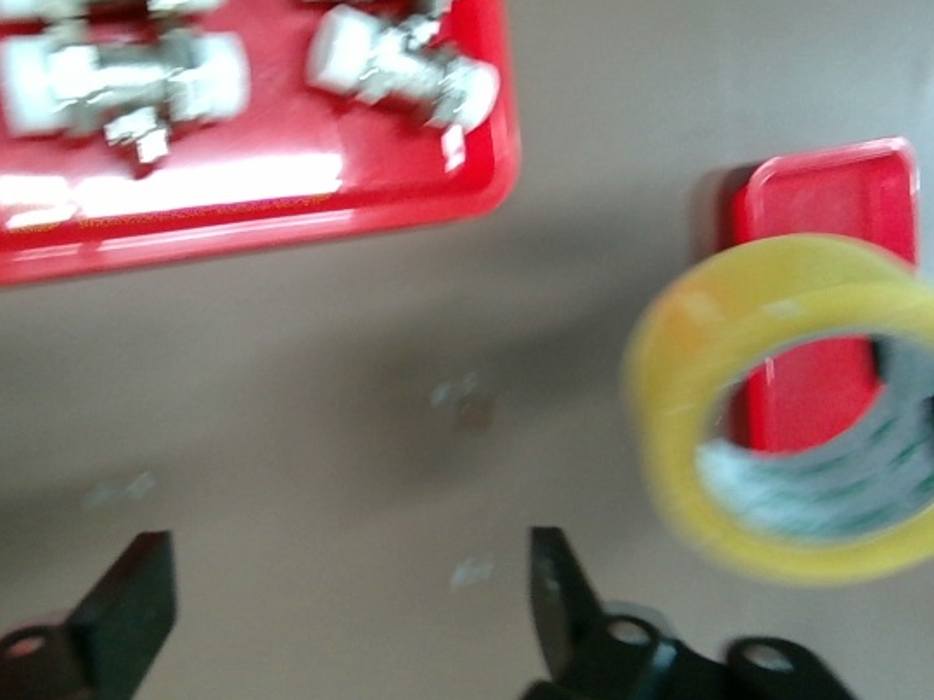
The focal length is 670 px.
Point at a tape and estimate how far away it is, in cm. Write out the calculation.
Location: (846, 510)
Edges: (784, 237), (784, 579)
Apparent size = 579 - 237 = 342 px
Actual size: about 14.9 cm
Distance from the camera = focal length * actual size / apparent size = 670 * 14.9 / 342 = 29.2 cm
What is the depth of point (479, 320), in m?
0.458
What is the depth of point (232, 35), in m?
0.365
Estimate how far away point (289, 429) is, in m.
0.397
